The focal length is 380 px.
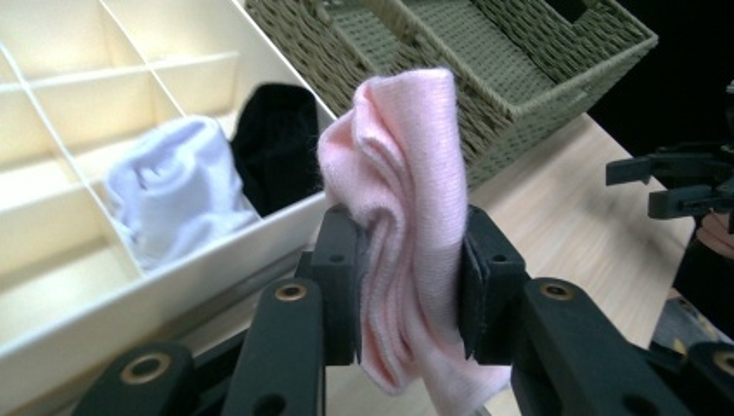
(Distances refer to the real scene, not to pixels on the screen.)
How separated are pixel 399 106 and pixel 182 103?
219 millimetres

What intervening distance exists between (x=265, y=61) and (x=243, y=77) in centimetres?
3.3

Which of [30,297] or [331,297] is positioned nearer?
[331,297]

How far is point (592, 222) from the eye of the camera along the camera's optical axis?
1.280 ft

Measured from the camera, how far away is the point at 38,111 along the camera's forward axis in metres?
0.175

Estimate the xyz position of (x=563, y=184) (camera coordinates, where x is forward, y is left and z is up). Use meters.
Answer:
(0.406, -0.212, 0.025)

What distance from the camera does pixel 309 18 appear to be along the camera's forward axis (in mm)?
287

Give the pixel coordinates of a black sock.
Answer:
[279,146]

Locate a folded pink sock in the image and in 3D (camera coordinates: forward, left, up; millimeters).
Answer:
(407,215), at (87, -9, -2)

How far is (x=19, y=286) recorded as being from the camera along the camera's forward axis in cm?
17.6

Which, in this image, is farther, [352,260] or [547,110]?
[547,110]

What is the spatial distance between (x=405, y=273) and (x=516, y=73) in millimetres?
490

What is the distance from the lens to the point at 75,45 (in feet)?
0.775

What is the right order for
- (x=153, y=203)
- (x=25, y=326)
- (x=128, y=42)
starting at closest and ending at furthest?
(x=153, y=203), (x=25, y=326), (x=128, y=42)

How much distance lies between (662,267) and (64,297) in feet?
1.672

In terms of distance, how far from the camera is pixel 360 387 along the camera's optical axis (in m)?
0.212

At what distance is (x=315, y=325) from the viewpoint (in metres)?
0.061

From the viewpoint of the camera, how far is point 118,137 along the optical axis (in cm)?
23.4

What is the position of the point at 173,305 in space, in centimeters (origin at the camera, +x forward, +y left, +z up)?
(17.3, 9.0, -4.5)

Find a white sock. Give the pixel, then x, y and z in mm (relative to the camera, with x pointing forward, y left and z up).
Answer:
(177, 184), at (147, 75, 9)
